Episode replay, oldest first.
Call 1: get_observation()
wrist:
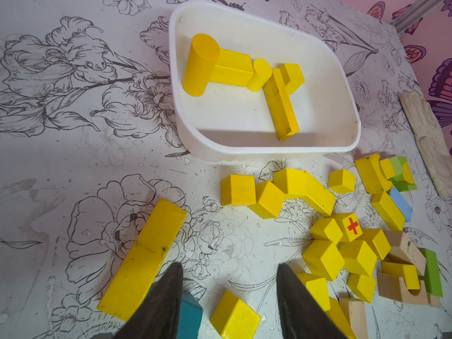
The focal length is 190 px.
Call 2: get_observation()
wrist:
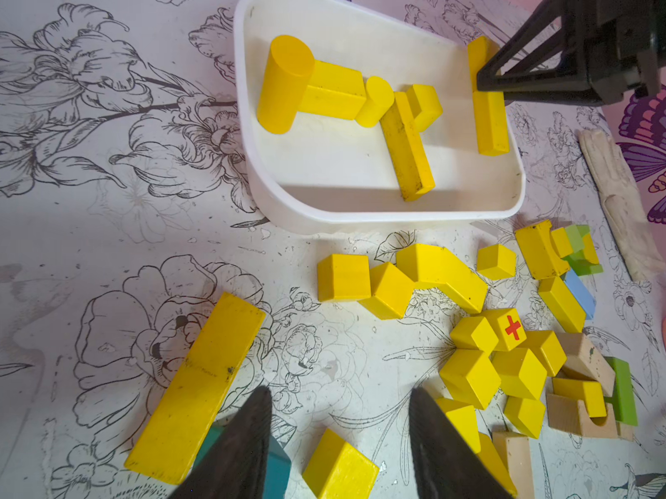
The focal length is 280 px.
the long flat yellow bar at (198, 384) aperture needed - 2.9 centimeters.
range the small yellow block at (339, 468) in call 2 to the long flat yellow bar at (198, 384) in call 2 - 9.2 centimeters.
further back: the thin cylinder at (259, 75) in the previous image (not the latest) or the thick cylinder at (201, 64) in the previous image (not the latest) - The thin cylinder.
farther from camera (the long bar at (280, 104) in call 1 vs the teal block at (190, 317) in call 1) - The long bar.
